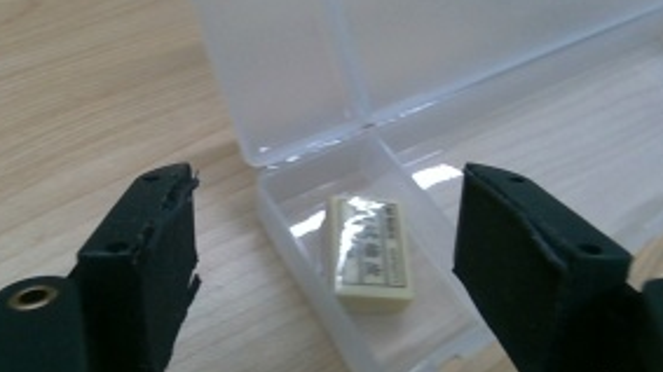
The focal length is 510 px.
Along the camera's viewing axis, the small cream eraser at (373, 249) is 14.5 centimetres out.
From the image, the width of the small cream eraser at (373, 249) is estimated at 2.1 centimetres.
